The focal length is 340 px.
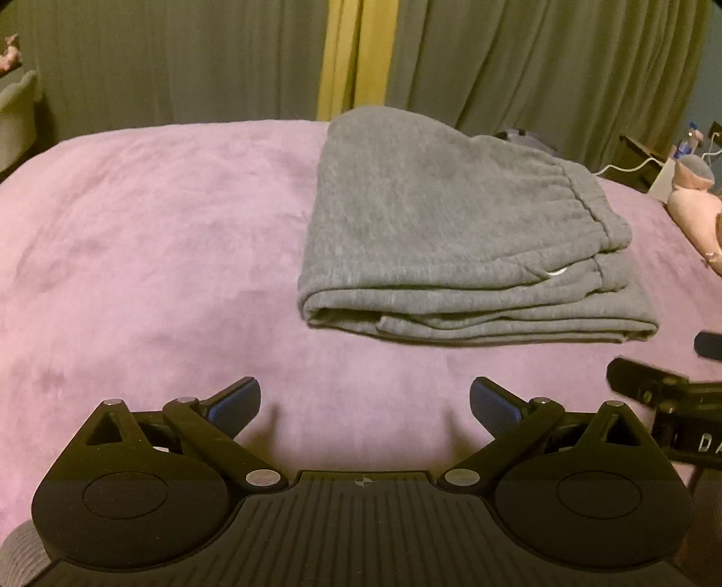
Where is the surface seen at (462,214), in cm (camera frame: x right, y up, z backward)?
(9.2, 7.6, -29.5)

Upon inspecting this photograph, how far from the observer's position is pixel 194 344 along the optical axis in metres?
0.21

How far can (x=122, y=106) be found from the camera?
90.4 cm

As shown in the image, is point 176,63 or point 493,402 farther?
point 176,63

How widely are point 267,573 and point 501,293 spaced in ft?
0.74

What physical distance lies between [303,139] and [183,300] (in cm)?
30.0

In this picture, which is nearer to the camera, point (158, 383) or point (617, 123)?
point (158, 383)

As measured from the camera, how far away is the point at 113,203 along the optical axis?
0.999 ft

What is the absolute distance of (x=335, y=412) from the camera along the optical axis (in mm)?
197

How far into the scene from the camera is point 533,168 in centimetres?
32.0

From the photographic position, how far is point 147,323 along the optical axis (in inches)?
8.33

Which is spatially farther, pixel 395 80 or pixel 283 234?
pixel 395 80

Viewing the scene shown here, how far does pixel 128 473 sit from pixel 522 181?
0.38m

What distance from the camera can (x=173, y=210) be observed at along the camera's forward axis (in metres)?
0.30

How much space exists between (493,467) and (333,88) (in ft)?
3.95

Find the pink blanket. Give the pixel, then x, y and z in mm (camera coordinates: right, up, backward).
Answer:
[149, 253], at (-191, 39, -258)

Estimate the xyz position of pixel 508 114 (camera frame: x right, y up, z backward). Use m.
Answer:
(0.574, 0.713, -1.089)

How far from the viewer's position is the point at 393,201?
27.6 cm
